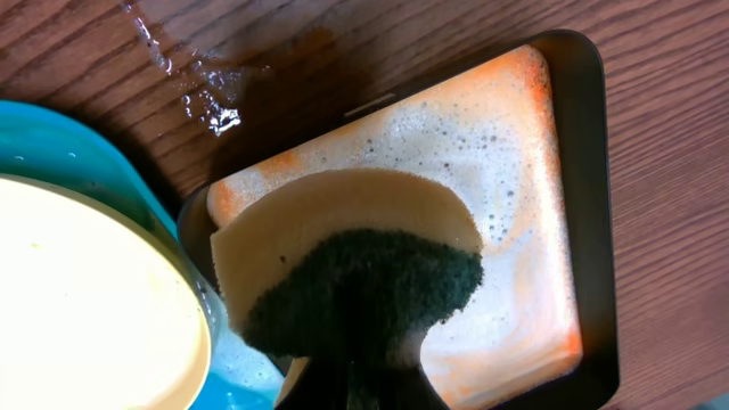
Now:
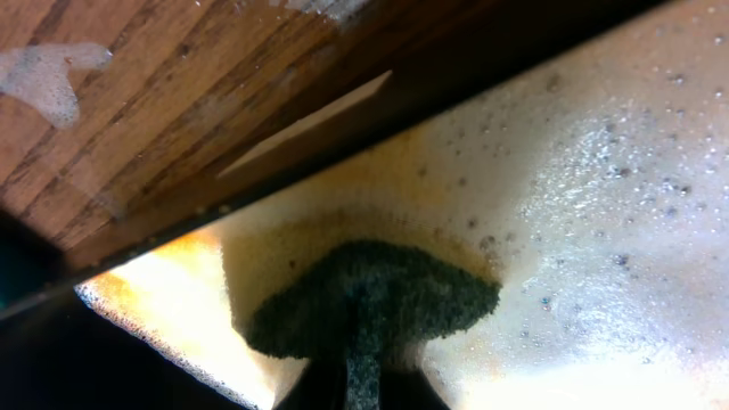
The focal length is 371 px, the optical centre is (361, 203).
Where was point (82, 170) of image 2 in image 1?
[223, 128]
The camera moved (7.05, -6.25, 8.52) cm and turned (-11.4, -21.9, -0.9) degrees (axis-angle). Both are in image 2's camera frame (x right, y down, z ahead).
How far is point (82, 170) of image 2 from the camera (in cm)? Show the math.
In image 1: (223, 128)
Lens distortion: small
With the camera's turn undone = (223, 128) rotated by (11.4, 21.9, 0.9) degrees = (369, 53)
Parallax in x = 369 − 82 = 287 px
Pixels from centre = 369 − 361 = 8 px
Depth = (focal length × move right − pixels from centre × move ahead) / parallax = (371 × 7.05 − 8 × 8.52) / 287 = (2615.55 − 68.16) / 287 = 2547.39 / 287 = 8.9 cm
